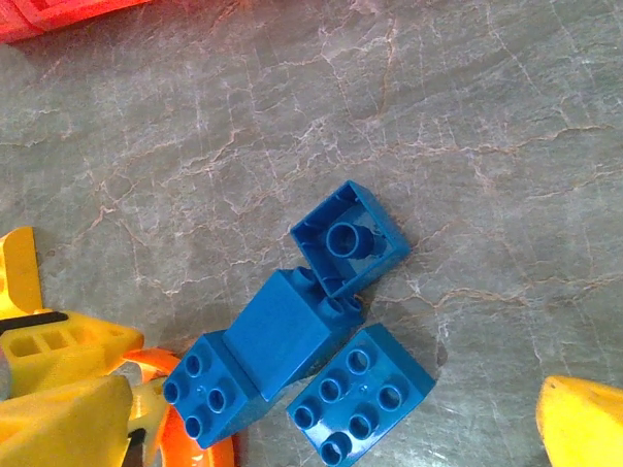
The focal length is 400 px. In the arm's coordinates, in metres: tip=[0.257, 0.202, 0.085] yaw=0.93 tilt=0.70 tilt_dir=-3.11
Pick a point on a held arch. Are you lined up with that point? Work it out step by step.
Held arch: pixel (191, 454)
Where the gripper would land, going straight down: (421, 347)
Error right in the image: about -0.104 m
Error up in the image: about -0.054 m
Image right, in the arm's axes = (cos(yaw), sin(yaw)) = (cos(0.93), sin(0.93)) = (0.598, 0.802)
Image up, in the arm's axes = (-sin(yaw), cos(yaw)) = (-0.802, 0.598)
Move = error right * image right + error up * image up = -0.104 * (0.598, 0.802) + (-0.054) * (-0.802, 0.598) = (-0.019, -0.116) m
New position = tip + move = (0.257, 0.202) + (-0.019, -0.116) = (0.238, 0.086) m
Distance to move = sqrt((-0.019)^2 + (-0.116)^2) = 0.118 m
Lined up (within 0.02 m)? 0.118 >= 0.02, so no
